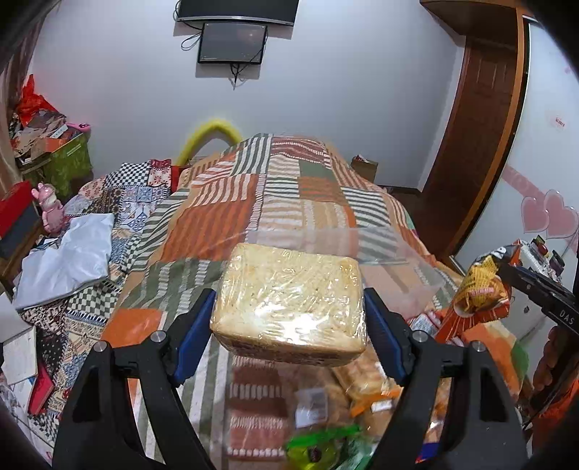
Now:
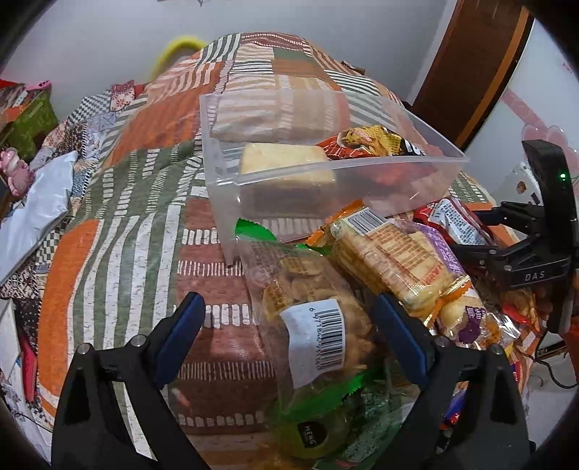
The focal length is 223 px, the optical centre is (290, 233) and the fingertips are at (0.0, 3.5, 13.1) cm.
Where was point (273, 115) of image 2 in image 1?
[300, 246]
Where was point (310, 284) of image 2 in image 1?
[314, 379]
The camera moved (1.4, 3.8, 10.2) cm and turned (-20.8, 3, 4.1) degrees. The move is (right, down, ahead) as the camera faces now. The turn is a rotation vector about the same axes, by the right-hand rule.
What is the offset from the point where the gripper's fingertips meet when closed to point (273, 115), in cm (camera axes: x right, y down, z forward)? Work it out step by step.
Same point in image 1: (300, 246)
Lens distortion: too large to triangulate
Depth ~ 25.6 cm
Right of the camera ~ -2.1 cm
Down from the camera ~ -15.1 cm
Offset = (right, down, depth) - fingertips = (-2.1, -15.1, 25.6) - (0.0, 3.5, 13.1) = (-2.1, -18.6, 12.5) cm
Between the fingers? no
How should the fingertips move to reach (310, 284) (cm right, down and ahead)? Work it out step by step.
Same point in image 1: (314, 379)
Lens distortion: too large to triangulate
Depth ~ 11.4 cm
Right of the camera = (x - centre x) * depth / focal length = (310 - 290) * 11.4 / 223 = 1.0 cm
Down from the camera = (y - centre y) * depth / focal length = (284 - 233) * 11.4 / 223 = 2.6 cm
Offset = (right, down, depth) - fingertips = (1.0, 2.6, 11.4) - (0.0, 3.5, 13.1) = (1.0, -0.9, -1.7) cm
Between the fingers? maybe
